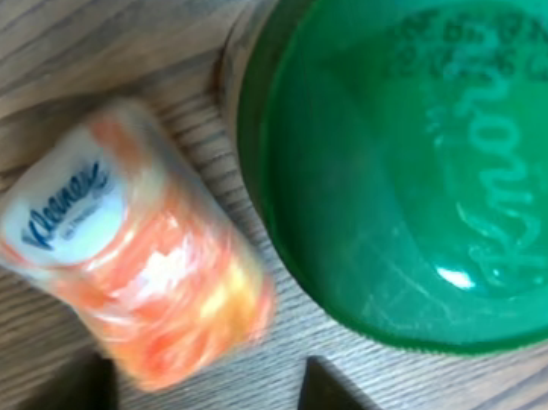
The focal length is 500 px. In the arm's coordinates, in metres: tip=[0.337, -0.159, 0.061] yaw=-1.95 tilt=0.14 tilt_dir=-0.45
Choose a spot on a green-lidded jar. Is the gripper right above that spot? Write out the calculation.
Green-lidded jar: at (454, 79)
Going straight down, the gripper lands at: (197, 242)
Offset right in the image ≈ 0.031 m
Offset up in the image ≈ 0.058 m
Image right, in the arm's axes = (cos(yaw), sin(yaw)) = (cos(-1.95), sin(-1.95)) = (-0.370, -0.929)
Image up, in the arm's axes = (-sin(yaw), cos(yaw)) = (0.929, -0.370)
Move = offset right × image right + offset up × image up = 0.031 × (-0.370, -0.929) + 0.058 × (0.929, -0.370) = (0.042, -0.050) m
Goal = tip + move = (0.337, -0.159) + (0.042, -0.050) = (0.379, -0.209) m
Length of the move = √(0.042² + (-0.050)²) = 0.065 m
Lined up (within 0.02 m)? 0.065 ≥ 0.02, so no
